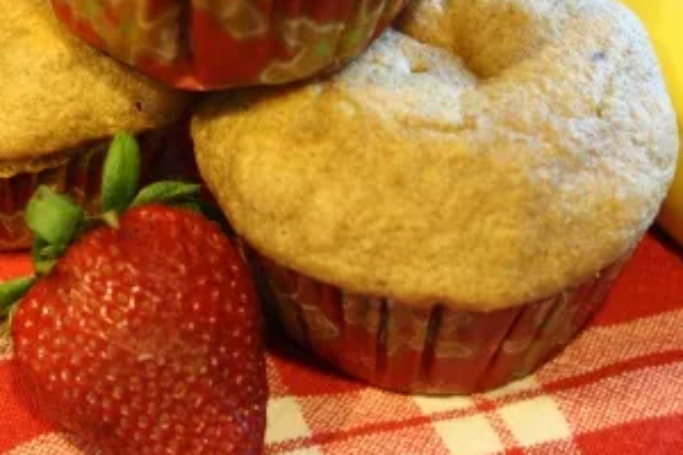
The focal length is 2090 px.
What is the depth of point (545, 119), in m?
0.285
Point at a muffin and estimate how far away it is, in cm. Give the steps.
Pixel: (454, 180)
Edges: (267, 294), (654, 58)
Size in pixels = √((654 - 267)² + (294 - 58)²) = 453 px
Real size ≈ 6.2 cm
Depth = focal length × real size / size in pixels = 2090 × 6.2 / 453 = 28.6 cm
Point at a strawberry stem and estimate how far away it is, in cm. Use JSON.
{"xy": [73, 221], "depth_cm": 28.3}
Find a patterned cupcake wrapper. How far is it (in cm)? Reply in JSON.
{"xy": [219, 5], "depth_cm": 27.2}
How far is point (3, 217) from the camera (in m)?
0.319
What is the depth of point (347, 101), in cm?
28.8
